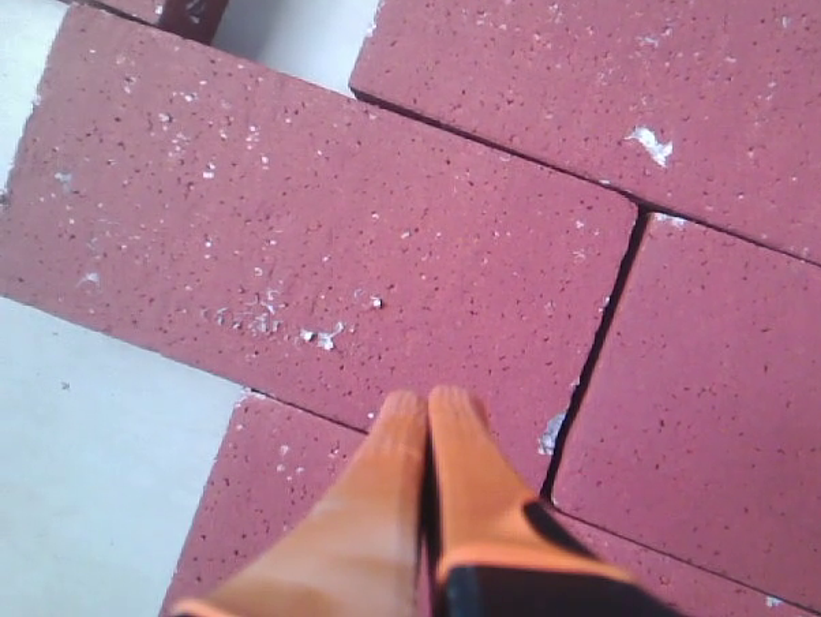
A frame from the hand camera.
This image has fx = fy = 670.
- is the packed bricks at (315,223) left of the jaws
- yes
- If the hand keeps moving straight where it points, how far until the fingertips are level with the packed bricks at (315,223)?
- 5.9 in
